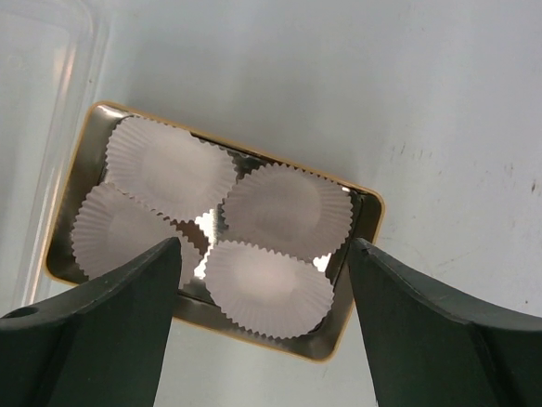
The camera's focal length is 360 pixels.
**Question:** Tell me how far into the scene the spot at pixel (x=490, y=28) sits, measured from the camera.
**Answer:** 26.5 centimeters

**Question:** How far back from the lens is the spot at pixel (x=541, y=43)?
**Answer:** 26.7 centimeters

**Question:** is the spot at pixel (x=197, y=255) closer than 20 centimeters to the camera
(yes/no)
**Answer:** no

**Question:** What distance is the spot at pixel (x=377, y=150) from the camera at?
**Answer:** 26.8 centimeters

